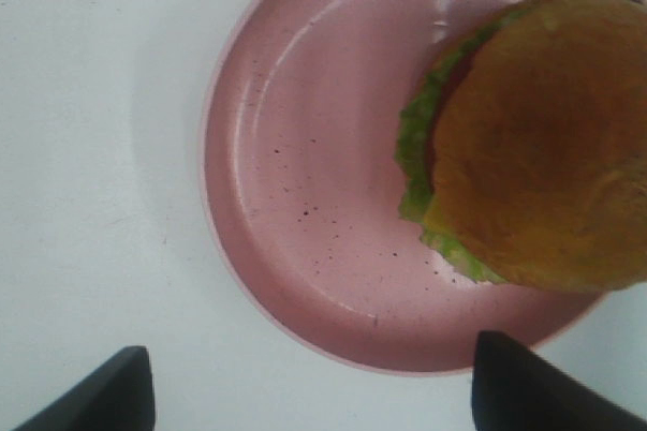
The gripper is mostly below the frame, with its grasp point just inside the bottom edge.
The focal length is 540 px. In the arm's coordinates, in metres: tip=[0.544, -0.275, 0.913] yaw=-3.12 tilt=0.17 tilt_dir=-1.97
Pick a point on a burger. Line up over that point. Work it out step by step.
Burger: pixel (521, 147)
Where the gripper would land: (284, 251)
Gap right in the image ≈ 0.072 m
Gap up in the image ≈ 0.055 m
Image right, in the arm's axes = (cos(yaw), sin(yaw)) = (cos(-3.12), sin(-3.12)) = (-1.000, -0.022)
Image up, in the arm's axes = (-sin(yaw), cos(yaw)) = (0.022, -1.000)
Move = gap right × image right + gap up × image up = 0.072 × (-1.000, -0.022) + 0.055 × (0.022, -1.000) = (-0.071, -0.057) m
New position = tip + move = (0.544, -0.275) + (-0.071, -0.057) = (0.473, -0.332) m
Length of the move = √((-0.071)² + (-0.057)²) = 0.091 m
Already lined up (within 0.02 m)? 0.091 ≥ 0.02, so no
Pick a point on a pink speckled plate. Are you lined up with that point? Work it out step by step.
Pink speckled plate: pixel (317, 79)
Where the gripper would land: (284, 251)
Gap right in the image ≈ 0.014 m
Gap up in the image ≈ 0.083 m
Image right, in the arm's axes = (cos(yaw), sin(yaw)) = (cos(-3.12), sin(-3.12)) = (-1.000, -0.022)
Image up, in the arm's axes = (-sin(yaw), cos(yaw)) = (0.022, -1.000)
Move = gap right × image right + gap up × image up = 0.014 × (-1.000, -0.022) + 0.083 × (0.022, -1.000) = (-0.012, -0.083) m
New position = tip + move = (0.544, -0.275) + (-0.012, -0.083) = (0.532, -0.358) m
Length of the move = √((-0.012)² + (-0.083)²) = 0.084 m
Lined up (within 0.02 m)? 0.084 ≥ 0.02, so no
